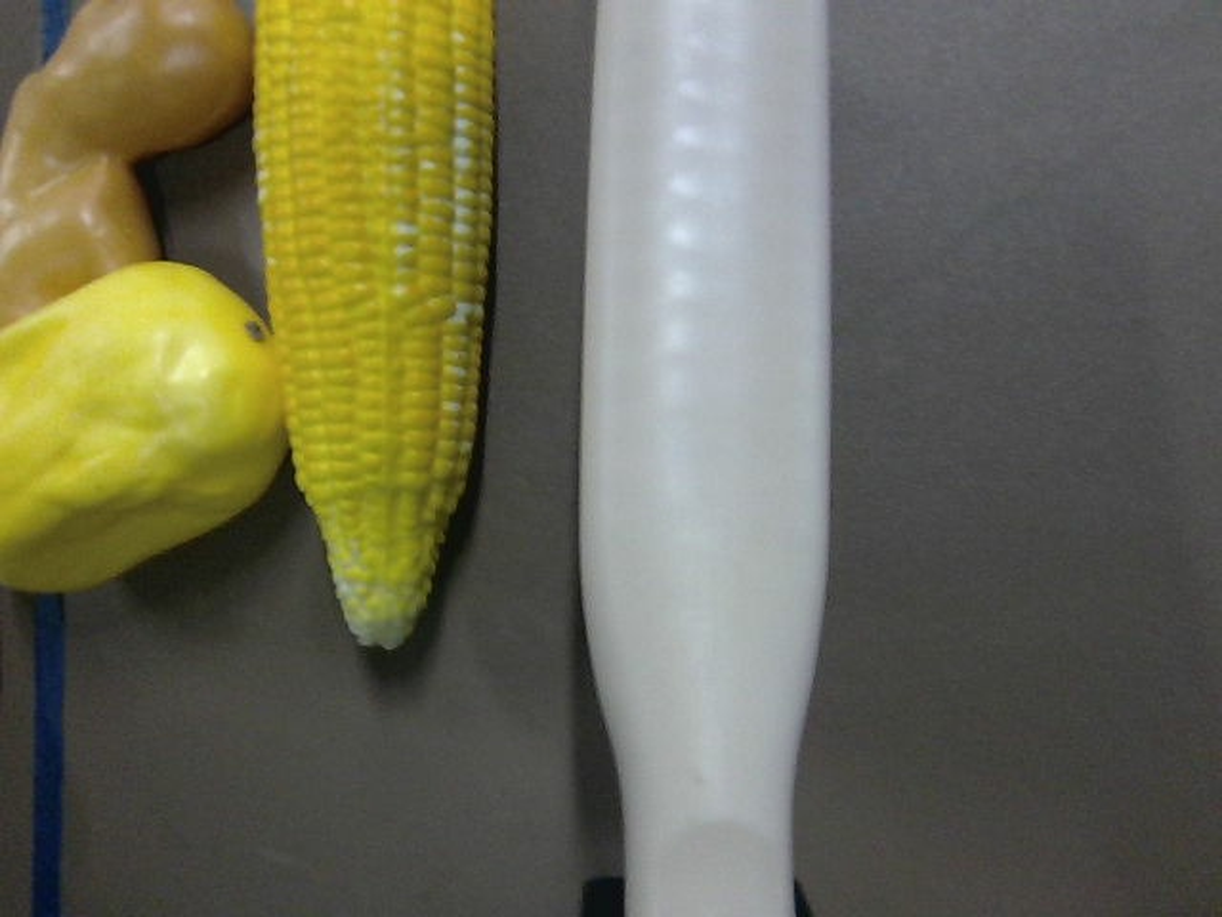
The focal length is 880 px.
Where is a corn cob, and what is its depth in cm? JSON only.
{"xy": [371, 86], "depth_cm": 18.5}
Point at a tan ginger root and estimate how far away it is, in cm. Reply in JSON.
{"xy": [146, 77], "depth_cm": 22.0}
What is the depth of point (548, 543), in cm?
21.6
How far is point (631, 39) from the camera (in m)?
0.137
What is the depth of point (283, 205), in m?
0.191
